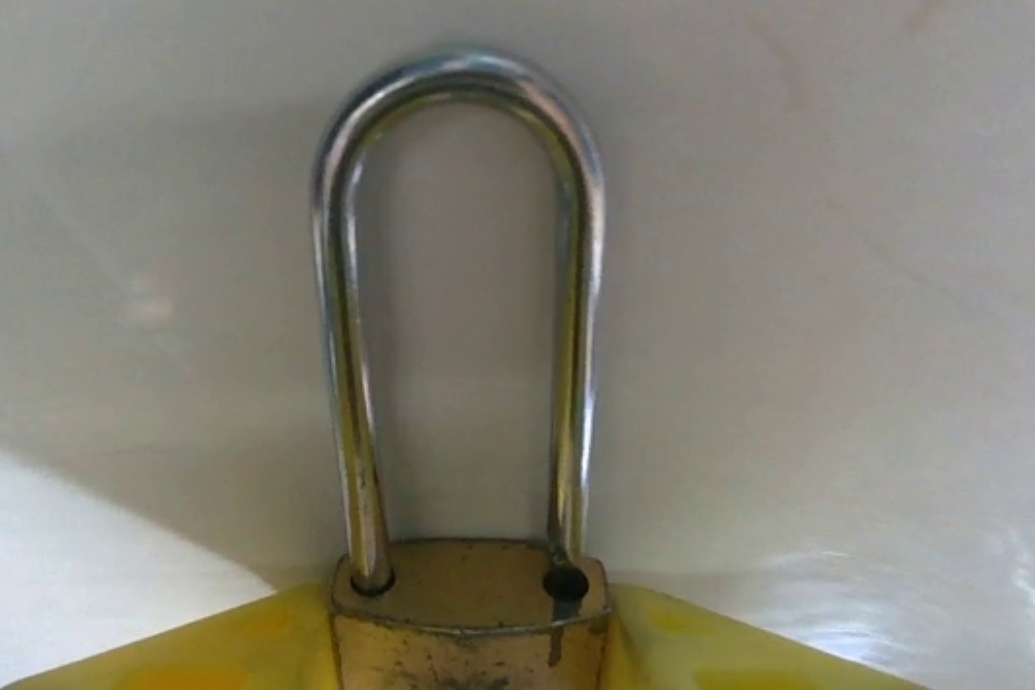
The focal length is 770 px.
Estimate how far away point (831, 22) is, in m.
0.057
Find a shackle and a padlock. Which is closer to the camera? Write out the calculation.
Shackle: at (484, 76), depth ≈ 5.7 cm
Padlock: at (470, 642), depth ≈ 7.9 cm
Compare the depths: 5.7 < 7.9
Closer to the camera: shackle
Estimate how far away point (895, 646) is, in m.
0.101
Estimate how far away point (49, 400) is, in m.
0.076
